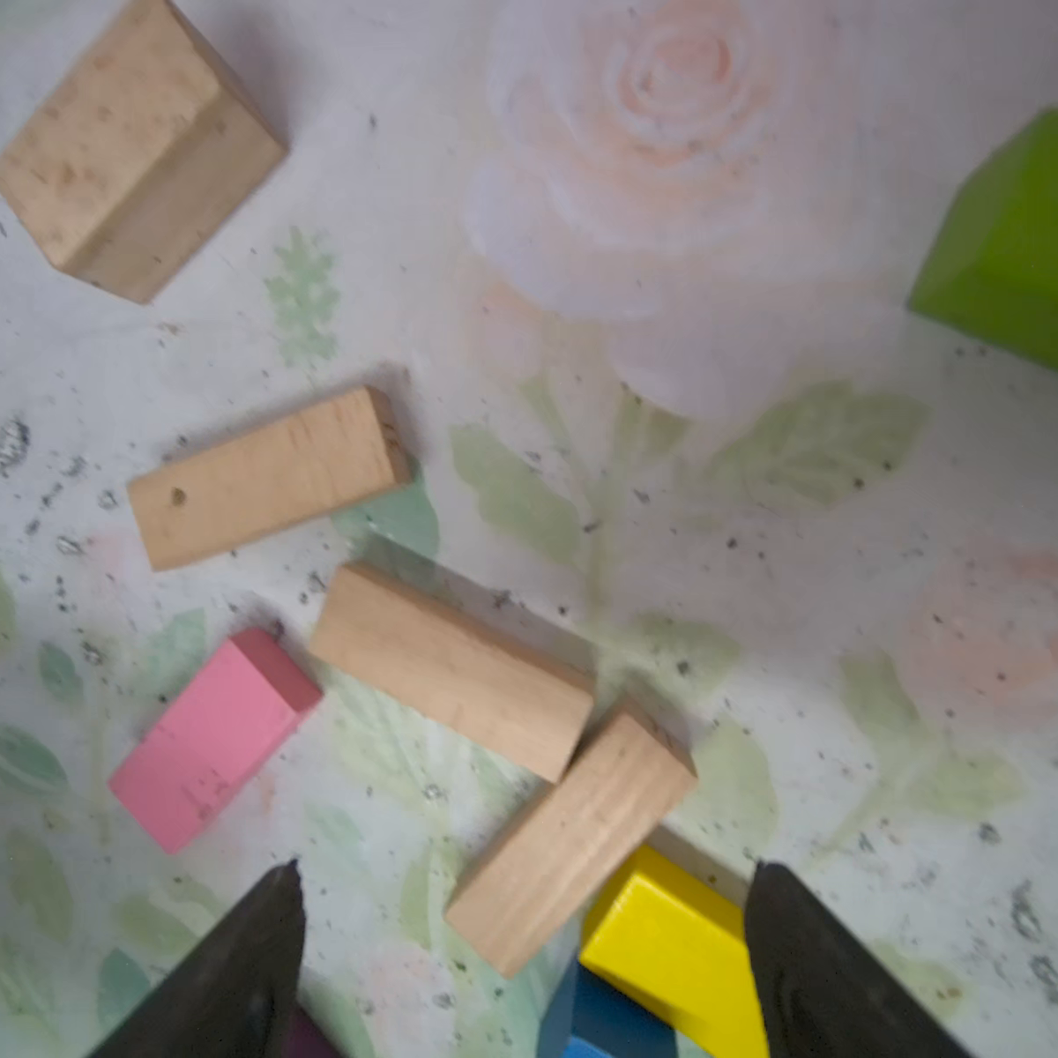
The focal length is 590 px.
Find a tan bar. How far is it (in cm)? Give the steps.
Pixel: (571, 838)
Edges: (472, 947), (666, 733)
Size in pixels = sqrt((666 - 472)^2 + (947 - 733)^2) = 289 px
Physical size: about 7.7 cm
Distance from the camera = focal length * physical size / size in pixels = 590 * 7.7 / 289 = 15.7 cm
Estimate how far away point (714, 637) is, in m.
0.159
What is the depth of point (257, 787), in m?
0.183
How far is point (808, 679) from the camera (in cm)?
15.6
